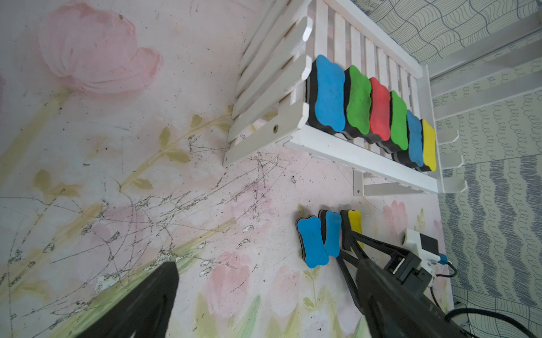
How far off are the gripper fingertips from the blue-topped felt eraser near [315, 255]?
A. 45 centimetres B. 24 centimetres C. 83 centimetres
B. 24 centimetres
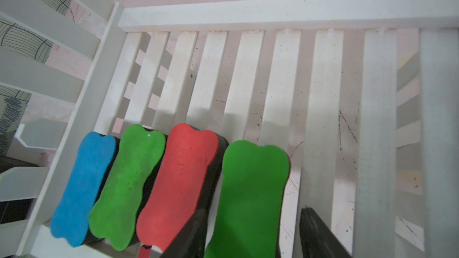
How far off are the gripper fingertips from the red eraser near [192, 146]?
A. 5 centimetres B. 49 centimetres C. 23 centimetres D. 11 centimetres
A. 5 centimetres
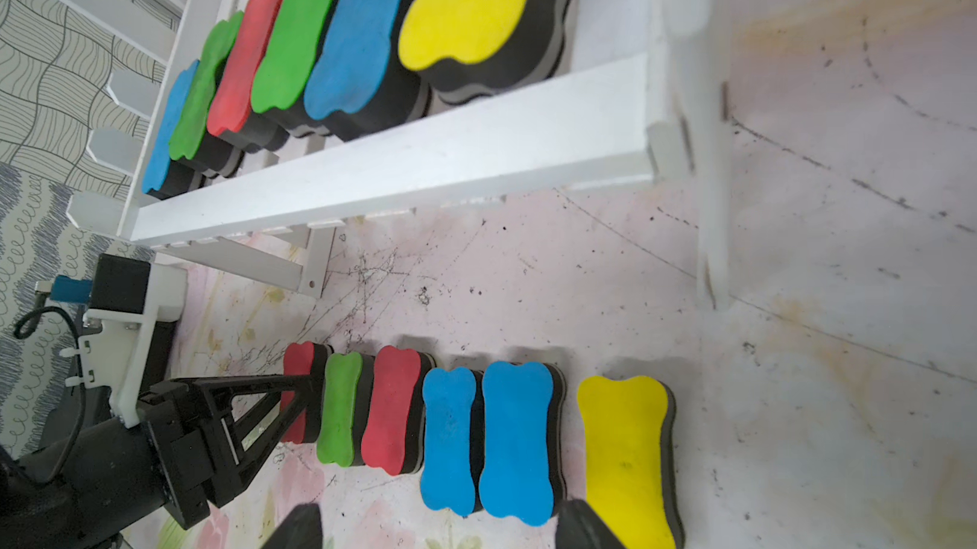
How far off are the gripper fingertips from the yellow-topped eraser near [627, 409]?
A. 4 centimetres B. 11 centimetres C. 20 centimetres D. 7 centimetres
B. 11 centimetres
